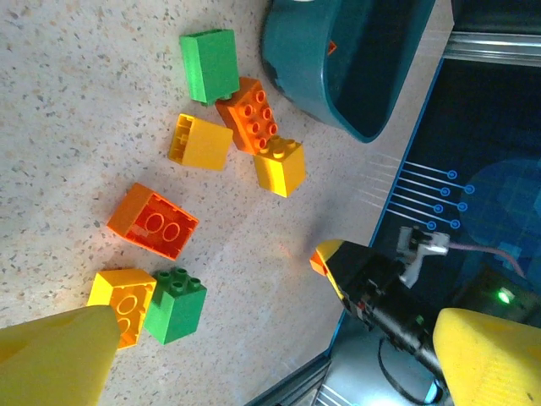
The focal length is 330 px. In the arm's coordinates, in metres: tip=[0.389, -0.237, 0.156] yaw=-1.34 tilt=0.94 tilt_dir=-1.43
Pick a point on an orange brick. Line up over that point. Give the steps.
Orange brick: pixel (154, 220)
Spot straight below the gripper: (52, 183)
Gap right in the picture ≈ 0.039 m
Gap up in the picture ≈ -0.035 m
Picture right, in the arm's axes = (cos(yaw), sin(yaw)) = (cos(-1.34), sin(-1.34)) = (0.229, -0.973)
Picture up, in the arm's axes = (-sin(yaw), cos(yaw)) = (0.973, 0.229)
Move = gap right × picture right + gap up × picture up = 0.039 × (0.229, -0.973) + (-0.035) × (0.973, 0.229) = (-0.025, -0.046) m
Goal = tip + move = (0.389, -0.237) + (-0.025, -0.046) = (0.364, -0.283) m
Distance to move = √((-0.025)² + (-0.046)²) = 0.052 m
Lined up already (within 0.02 m)? 0.052 ≥ 0.02, so no
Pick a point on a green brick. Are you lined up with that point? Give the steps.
Green brick: pixel (210, 65)
Spot straight below the gripper: (52, 183)
Gap right in the picture ≈ 0.099 m
Gap up in the picture ≈ 0.046 m
Picture right, in the arm's axes = (cos(yaw), sin(yaw)) = (cos(-1.34), sin(-1.34)) = (0.229, -0.973)
Picture up, in the arm's axes = (-sin(yaw), cos(yaw)) = (0.973, 0.229)
Move = gap right × picture right + gap up × picture up = 0.099 × (0.229, -0.973) + 0.046 × (0.973, 0.229) = (0.067, -0.086) m
Goal = tip + move = (0.389, -0.237) + (0.067, -0.086) = (0.456, -0.323) m
Distance to move = √(0.067² + (-0.086)²) = 0.109 m
Lined up (within 0.02 m)? 0.109 ≥ 0.02, so no
